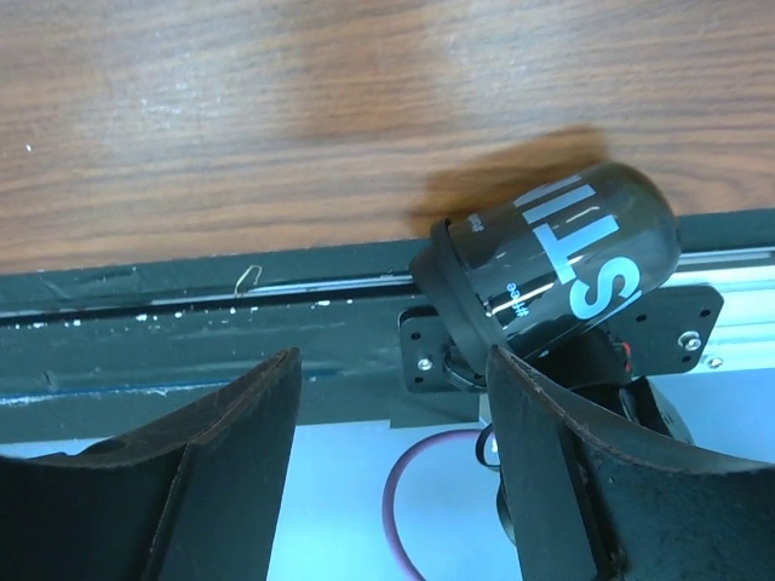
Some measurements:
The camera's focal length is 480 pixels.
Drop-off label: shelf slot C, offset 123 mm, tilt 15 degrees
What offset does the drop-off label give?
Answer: 123 mm
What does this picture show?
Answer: It shows a dark gripper near a black cylindrical object with blue lettering, which rests at the edge of a wood-grain surface.
Left or right: where is the point located at (557, 259) relative to the jaws?
Answer: For the point located at (557, 259), it's right.
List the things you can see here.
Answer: A wood-grain surface, a black cylinder with blue letters, a dark rail, black plates with screws, a curved purple line and two gripper fingers.
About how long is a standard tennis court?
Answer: About 23.8 metres
Please estimate how far the point located at (557, 259) lies ahead of the gripper tips along its pointing axis.
Answer: 58 mm forward.
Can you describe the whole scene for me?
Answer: Two dark gripper fingers reach in from the bottom of the view towards the edge of a brown wood-grain surface. A shiny black cylindrical object with light blue lettering lies tilted over a dark rail along that edge. Below the rail there are black mounting plates with screws, a pale bluish area and a curved purple line.
